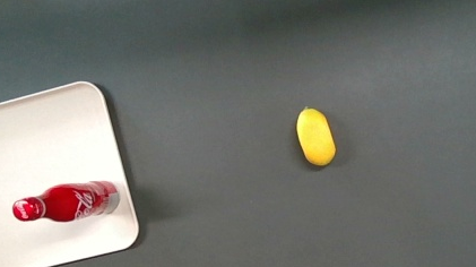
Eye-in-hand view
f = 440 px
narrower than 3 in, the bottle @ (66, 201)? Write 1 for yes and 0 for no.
1
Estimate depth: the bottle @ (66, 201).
530 mm
